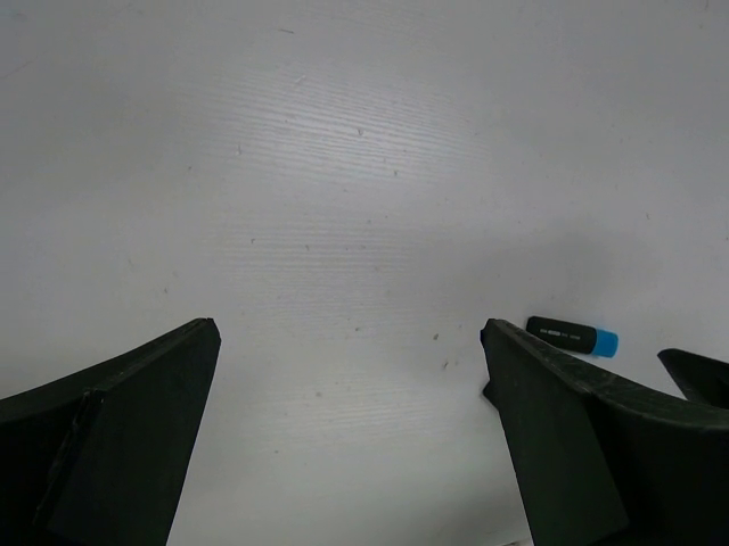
Figure out whether the surface at (513, 423) or the surface at (390, 309) is nearer the camera. Answer: The surface at (513, 423)
The surface at (78, 515) is less than 0.13 m from camera, true? Answer: Yes
i need the depth for the surface at (711, 367) Answer: About 0.306 m
I'd like the distance from the camera to the surface at (43, 325). Answer: About 0.261 m
Camera-to-surface at (247, 123) range? Answer: About 0.295 m
Range to the surface at (10, 139)? Answer: About 0.247 m
Measure the surface at (247, 123) to the surface at (711, 367), straight line. Answer: About 0.359 m
